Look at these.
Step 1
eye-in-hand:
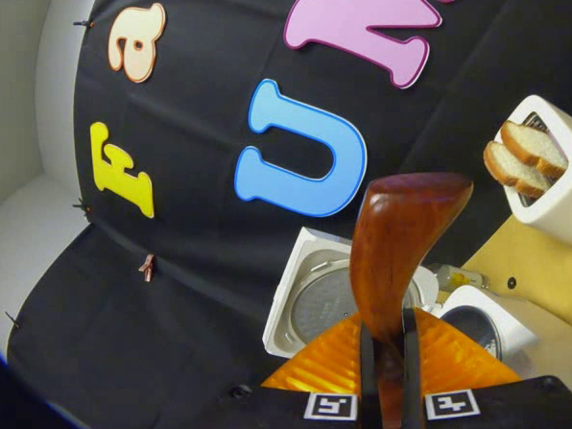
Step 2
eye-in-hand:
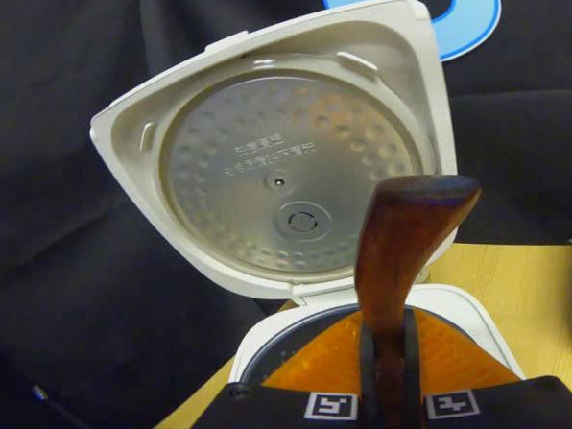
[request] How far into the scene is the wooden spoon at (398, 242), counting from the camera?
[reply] About 8.7 centimeters.
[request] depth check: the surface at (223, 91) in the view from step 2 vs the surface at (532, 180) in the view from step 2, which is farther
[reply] The surface at (532, 180) in the view from step 2.
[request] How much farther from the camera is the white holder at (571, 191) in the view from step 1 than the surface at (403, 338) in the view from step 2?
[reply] 10.6 centimeters.
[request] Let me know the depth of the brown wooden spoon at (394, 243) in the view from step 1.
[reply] About 9.0 centimeters.
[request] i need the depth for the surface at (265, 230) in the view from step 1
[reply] About 82.9 centimeters.
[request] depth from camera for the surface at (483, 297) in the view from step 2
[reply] About 35.3 centimeters.
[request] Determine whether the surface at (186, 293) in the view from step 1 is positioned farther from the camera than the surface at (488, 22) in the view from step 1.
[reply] Yes.
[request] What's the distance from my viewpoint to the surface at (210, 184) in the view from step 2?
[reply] About 20.2 centimeters.
